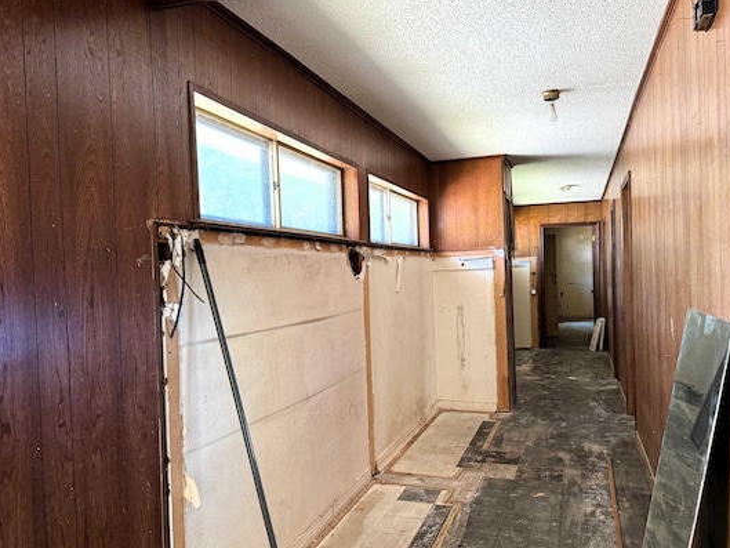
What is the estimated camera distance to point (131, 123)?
170 cm

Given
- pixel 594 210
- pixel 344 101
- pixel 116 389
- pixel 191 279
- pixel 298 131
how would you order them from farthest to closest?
pixel 594 210
pixel 344 101
pixel 298 131
pixel 191 279
pixel 116 389

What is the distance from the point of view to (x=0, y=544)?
4.05ft

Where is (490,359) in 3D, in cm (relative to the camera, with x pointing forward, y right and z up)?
(515, 124, -85)

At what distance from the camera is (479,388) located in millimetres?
5180

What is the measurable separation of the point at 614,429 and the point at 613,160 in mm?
2767

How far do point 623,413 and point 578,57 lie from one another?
336cm

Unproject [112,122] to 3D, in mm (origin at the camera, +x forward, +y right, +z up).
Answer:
(1627, -772, 464)

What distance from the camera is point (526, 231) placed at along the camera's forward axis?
9044 millimetres

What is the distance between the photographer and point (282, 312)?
8.27ft

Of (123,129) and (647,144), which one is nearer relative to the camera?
(123,129)

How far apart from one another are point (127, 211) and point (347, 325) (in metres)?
1.79

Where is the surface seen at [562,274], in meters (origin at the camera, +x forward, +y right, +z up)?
(12.67, 4.79, 0.00)

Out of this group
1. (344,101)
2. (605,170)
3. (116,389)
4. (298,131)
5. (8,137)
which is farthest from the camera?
(605,170)

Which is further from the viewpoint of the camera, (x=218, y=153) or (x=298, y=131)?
(x=298, y=131)

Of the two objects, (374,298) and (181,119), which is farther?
(374,298)

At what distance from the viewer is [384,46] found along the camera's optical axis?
2559 millimetres

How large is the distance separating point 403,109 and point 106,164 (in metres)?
2.39

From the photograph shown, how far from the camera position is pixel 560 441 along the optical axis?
13.4 ft

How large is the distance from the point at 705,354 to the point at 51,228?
6.68 feet

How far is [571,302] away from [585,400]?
26.3 feet

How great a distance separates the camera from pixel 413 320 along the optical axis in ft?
15.3

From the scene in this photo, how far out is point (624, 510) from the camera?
2880mm
